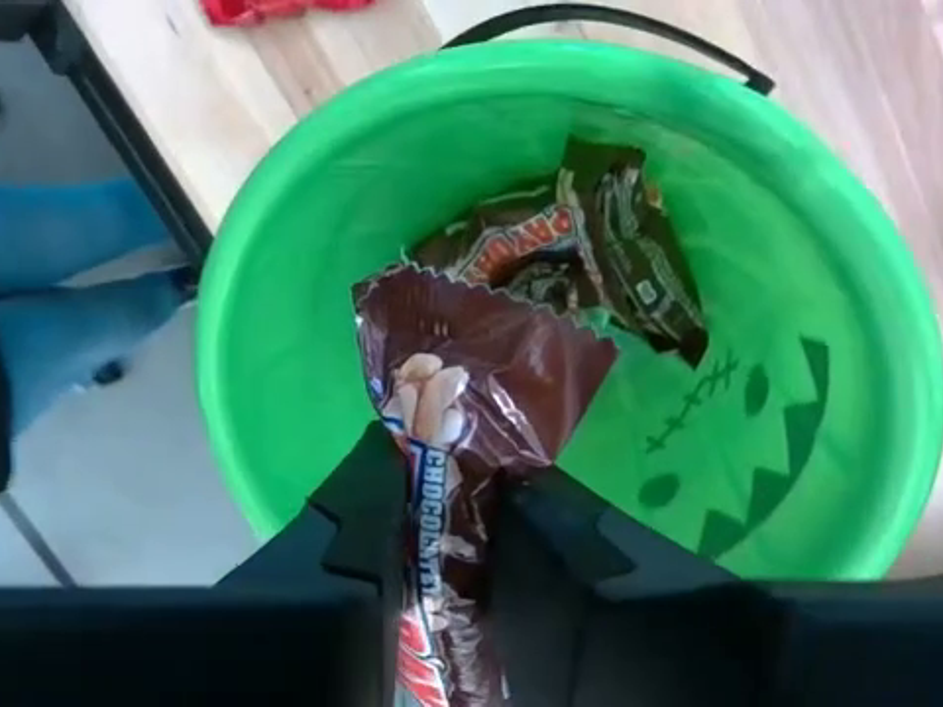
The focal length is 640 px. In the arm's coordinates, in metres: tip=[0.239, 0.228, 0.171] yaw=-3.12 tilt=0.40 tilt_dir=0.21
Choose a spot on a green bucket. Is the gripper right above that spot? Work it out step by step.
Green bucket: pixel (763, 452)
Where the gripper would land: (453, 457)
Error right in the image ≈ 0.063 m
Error up in the image ≈ -0.036 m
Image right, in the arm's axes = (cos(yaw), sin(yaw)) = (cos(-3.12), sin(-3.12)) = (-1.000, -0.022)
Image up, in the arm's axes = (-sin(yaw), cos(yaw)) = (0.022, -1.000)
Move = error right * image right + error up * image up = 0.063 * (-1.000, -0.022) + (-0.036) * (0.022, -1.000) = (-0.064, 0.035) m
Goal = tip + move = (0.239, 0.228) + (-0.064, 0.035) = (0.175, 0.263) m
Length of the move = sqrt((-0.064)^2 + 0.035^2) = 0.073 m
Lined up (within 0.02 m)? 0.073 >= 0.02, so no
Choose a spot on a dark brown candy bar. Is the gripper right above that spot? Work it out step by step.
Dark brown candy bar: pixel (651, 285)
Where the gripper would land: (453, 457)
Error right in the image ≈ 0.027 m
Error up in the image ≈ -0.010 m (measured in the arm's xy plane; from this camera angle, the point appears above the landing spot)
Image right, in the arm's axes = (cos(yaw), sin(yaw)) = (cos(-3.12), sin(-3.12)) = (-1.000, -0.022)
Image up, in the arm's axes = (-sin(yaw), cos(yaw)) = (0.022, -1.000)
Move = error right * image right + error up * image up = 0.027 * (-1.000, -0.022) + (-0.010) * (0.022, -1.000) = (-0.027, 0.009) m
Goal = tip + move = (0.239, 0.228) + (-0.027, 0.009) = (0.212, 0.237) m
Length of the move = sqrt((-0.027)^2 + 0.009^2) = 0.028 m
Lined up (within 0.02 m)? 0.028 >= 0.02, so no
